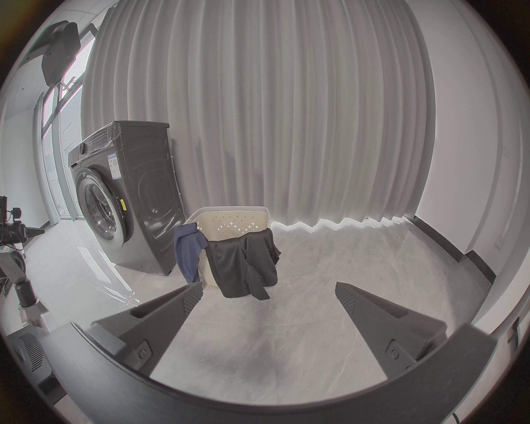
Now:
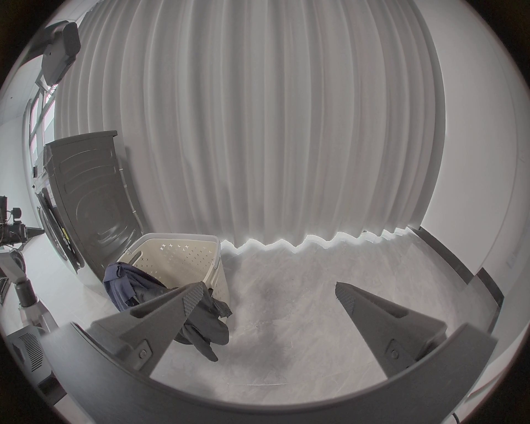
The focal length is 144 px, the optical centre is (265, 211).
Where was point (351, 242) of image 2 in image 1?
[356, 226]
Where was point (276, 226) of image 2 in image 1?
[296, 211]
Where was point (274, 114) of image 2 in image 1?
[299, 123]
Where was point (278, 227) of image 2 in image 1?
[298, 212]
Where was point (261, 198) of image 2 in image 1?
[286, 186]
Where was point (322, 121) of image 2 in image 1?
[334, 129]
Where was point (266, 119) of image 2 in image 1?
[294, 126]
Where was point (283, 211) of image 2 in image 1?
[303, 197]
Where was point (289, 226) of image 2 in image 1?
[307, 211]
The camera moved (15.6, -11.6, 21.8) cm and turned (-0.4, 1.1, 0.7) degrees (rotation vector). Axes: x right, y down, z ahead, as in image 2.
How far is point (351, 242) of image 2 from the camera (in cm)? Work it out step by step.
In image 1: (356, 226)
Lens distortion: too large to triangulate
Estimated depth ~ 95.6 cm
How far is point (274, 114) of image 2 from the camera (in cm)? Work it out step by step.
In image 1: (299, 123)
Lens distortion: too large to triangulate
Estimated depth ~ 59.9 cm
